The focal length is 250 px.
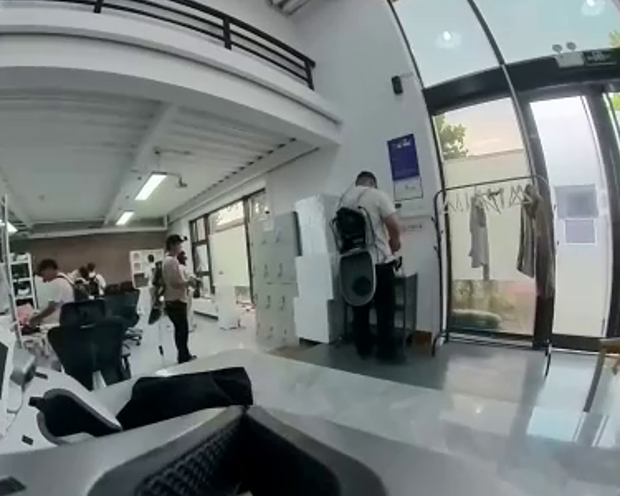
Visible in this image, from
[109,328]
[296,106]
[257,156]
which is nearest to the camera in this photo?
[109,328]

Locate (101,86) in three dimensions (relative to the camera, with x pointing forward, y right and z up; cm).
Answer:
(121.2, -131.9, 118.6)

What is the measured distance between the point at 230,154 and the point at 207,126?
86.8cm

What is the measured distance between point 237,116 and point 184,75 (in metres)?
0.637

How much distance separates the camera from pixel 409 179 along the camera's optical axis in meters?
2.568

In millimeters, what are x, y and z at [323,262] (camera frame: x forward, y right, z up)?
(2695, 143, -146)

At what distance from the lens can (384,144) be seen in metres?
2.719

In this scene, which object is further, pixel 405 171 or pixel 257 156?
pixel 257 156

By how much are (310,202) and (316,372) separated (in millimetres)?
2540

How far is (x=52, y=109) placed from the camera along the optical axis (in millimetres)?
1388

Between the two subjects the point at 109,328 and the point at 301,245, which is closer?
the point at 109,328

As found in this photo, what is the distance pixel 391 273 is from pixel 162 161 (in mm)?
3208

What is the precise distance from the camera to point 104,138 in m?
2.137

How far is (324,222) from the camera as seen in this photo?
281.8cm

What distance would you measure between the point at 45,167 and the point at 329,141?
3670 mm

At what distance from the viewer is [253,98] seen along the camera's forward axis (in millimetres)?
2061

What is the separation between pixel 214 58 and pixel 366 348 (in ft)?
9.196

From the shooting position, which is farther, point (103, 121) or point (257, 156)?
point (257, 156)

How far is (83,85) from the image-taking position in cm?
111.3

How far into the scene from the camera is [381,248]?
209.7cm

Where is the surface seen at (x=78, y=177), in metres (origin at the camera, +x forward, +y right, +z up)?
(2.707, -3.318, 1.211)

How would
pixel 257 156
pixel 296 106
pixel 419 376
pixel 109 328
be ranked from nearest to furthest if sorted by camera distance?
pixel 109 328
pixel 419 376
pixel 296 106
pixel 257 156

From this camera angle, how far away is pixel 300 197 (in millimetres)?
3477
